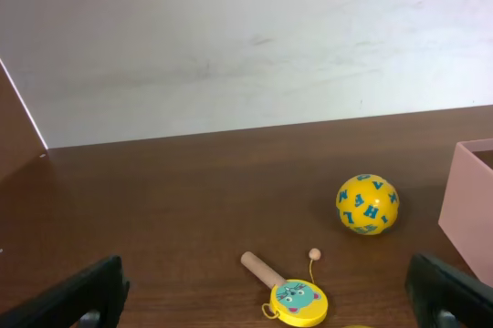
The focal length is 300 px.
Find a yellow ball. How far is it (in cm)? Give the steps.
Location: (366, 201)
Edge pixels: (336, 198), (397, 210)
Span in pixels = √((397 − 336)² + (210 − 198)²) = 62 px
True span ≈ 6.6 cm
Distance = focal length × true span ÷ span in pixels = 300 × 6.6 ÷ 62 = 31.9 cm
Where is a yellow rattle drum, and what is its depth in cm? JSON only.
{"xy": [298, 304], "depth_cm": 25.3}
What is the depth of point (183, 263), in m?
0.336
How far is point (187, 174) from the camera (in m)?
0.508
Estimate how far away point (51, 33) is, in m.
0.573
